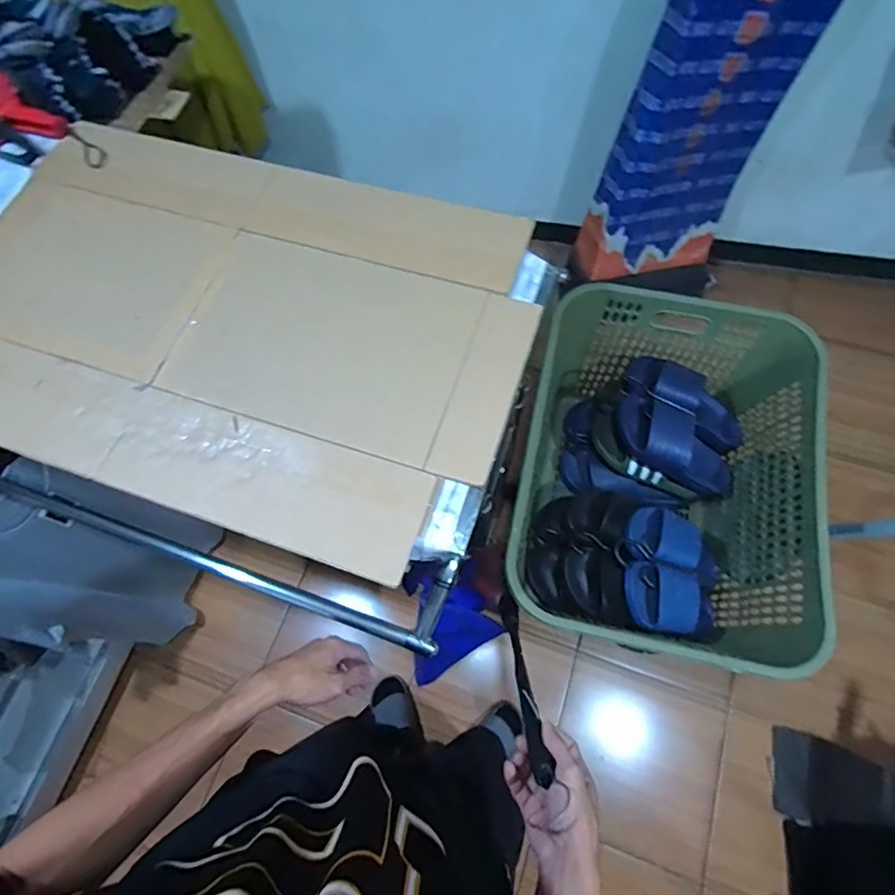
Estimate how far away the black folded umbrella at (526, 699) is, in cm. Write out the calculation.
Endpoints: (501, 596), (548, 788)
Actual span ≈ 26.5 cm
Span in the image = sqrt((548 - 501)^2 + (788 - 596)^2) = 198 px
Focal length ≈ 530 px
Distance = focal length * actual span / span in the image = 530 * 26.5 / 198 = 70.9 cm
